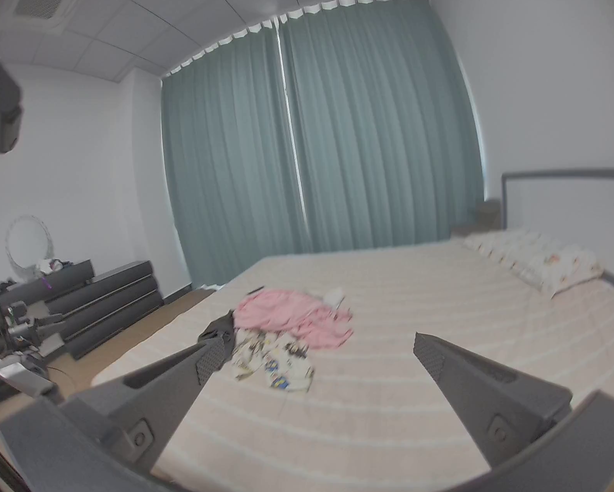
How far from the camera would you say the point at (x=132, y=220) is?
about 187 cm

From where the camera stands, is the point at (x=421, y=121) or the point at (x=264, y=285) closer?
the point at (x=264, y=285)

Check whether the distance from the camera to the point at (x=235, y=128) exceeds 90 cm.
yes

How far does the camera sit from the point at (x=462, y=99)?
about 118 cm

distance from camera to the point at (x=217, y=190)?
about 198 cm

